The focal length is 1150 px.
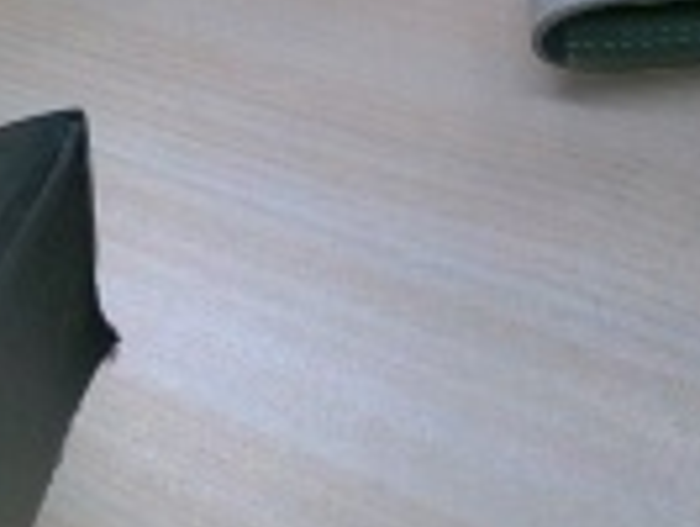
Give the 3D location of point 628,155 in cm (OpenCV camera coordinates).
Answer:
(4.1, -1.6, 16.7)

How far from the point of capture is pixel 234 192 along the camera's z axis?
0.599ft

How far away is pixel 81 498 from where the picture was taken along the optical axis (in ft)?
0.545

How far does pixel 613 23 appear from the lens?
0.549 ft

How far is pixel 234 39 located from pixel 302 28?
0.041 feet

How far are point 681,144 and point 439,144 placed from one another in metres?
0.036

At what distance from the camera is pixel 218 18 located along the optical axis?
200 millimetres

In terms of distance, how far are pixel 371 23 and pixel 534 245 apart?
2.01 inches

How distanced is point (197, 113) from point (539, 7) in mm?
61

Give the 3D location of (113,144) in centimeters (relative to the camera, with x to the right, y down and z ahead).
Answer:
(-4.0, -2.0, 19.4)

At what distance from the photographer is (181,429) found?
16.7 centimetres

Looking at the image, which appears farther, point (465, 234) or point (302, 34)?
point (302, 34)

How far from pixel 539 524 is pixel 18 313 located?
86mm

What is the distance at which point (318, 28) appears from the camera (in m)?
0.193

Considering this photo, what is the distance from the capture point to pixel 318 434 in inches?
6.34

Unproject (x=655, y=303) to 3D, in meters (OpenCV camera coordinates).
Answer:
(0.041, 0.005, 0.156)

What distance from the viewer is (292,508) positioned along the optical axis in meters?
0.157

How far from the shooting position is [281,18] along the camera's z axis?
196 mm
